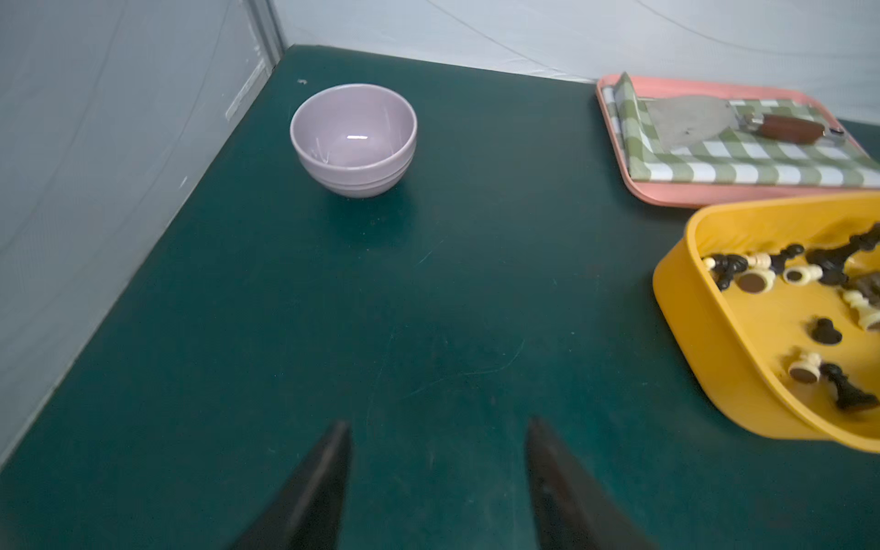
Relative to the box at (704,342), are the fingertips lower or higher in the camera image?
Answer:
lower
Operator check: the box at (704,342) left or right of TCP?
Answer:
right
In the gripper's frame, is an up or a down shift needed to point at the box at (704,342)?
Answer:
down
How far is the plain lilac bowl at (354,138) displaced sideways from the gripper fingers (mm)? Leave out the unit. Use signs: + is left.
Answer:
91
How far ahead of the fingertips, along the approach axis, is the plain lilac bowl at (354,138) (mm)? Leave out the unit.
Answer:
303
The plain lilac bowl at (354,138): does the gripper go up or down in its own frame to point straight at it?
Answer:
up
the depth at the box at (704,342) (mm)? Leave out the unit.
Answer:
221
